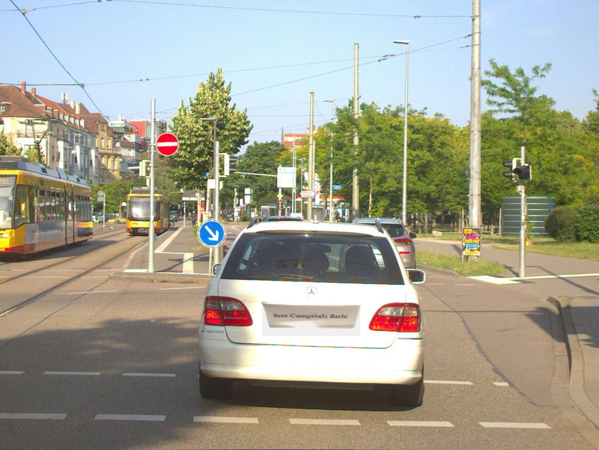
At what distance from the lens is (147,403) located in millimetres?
10149

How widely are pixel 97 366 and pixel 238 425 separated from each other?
3.67 m

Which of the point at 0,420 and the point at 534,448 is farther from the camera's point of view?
the point at 0,420

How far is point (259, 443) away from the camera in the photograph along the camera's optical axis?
8587mm

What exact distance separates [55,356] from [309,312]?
184 inches

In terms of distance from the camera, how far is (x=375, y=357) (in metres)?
9.07

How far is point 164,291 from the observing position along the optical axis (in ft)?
82.3

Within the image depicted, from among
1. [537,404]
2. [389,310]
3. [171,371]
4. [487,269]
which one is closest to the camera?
[389,310]

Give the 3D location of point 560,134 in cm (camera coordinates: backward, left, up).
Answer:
(-5915, -1197, 411)

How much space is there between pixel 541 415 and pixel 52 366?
16.0ft

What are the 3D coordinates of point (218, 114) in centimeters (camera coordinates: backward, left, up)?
(-4664, 296, 399)

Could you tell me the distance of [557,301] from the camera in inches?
989

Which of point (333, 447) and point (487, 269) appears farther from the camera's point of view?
point (487, 269)

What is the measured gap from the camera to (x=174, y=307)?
20955 mm

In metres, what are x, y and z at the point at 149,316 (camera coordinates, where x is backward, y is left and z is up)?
(-18.96, 2.22, -1.35)

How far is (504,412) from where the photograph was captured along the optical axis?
10366 millimetres

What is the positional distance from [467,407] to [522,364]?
357 centimetres

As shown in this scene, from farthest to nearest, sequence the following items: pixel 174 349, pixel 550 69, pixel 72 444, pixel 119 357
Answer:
pixel 550 69
pixel 174 349
pixel 119 357
pixel 72 444

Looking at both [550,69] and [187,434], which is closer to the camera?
[187,434]

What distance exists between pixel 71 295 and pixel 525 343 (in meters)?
9.67

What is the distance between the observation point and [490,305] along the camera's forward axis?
24031 millimetres

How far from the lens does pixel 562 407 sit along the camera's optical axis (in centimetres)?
1085

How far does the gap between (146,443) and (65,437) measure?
599 mm
